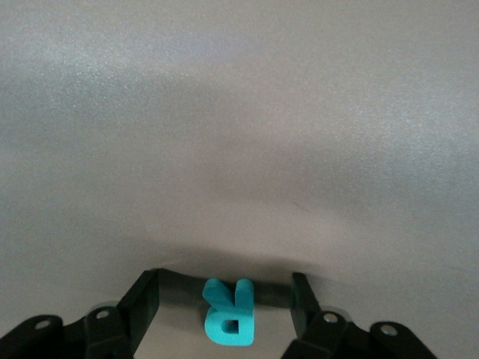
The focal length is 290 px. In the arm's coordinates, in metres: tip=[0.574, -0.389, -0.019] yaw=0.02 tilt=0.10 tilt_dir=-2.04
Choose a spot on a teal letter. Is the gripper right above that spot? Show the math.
Teal letter: at (230, 317)
Where the gripper would land: (223, 292)
Gap right in the image ≈ 0.005 m
Gap up in the image ≈ -0.003 m
Image right, in the arm's axes = (cos(yaw), sin(yaw)) = (cos(0.02), sin(0.02)) = (1.000, 0.020)
Image up, in the arm's axes = (-sin(yaw), cos(yaw)) = (-0.020, 1.000)
Move = gap right × image right + gap up × image up = 0.005 × (1.000, 0.020) + (-0.003) × (-0.020, 1.000) = (0.005, -0.003) m
Goal = tip + move = (0.574, -0.389) + (0.005, -0.003) = (0.579, -0.392) m
Length of the move = √(0.005² + (-0.003)²) = 0.006 m
Lined up (within 0.02 m)? 0.006 < 0.02, so yes
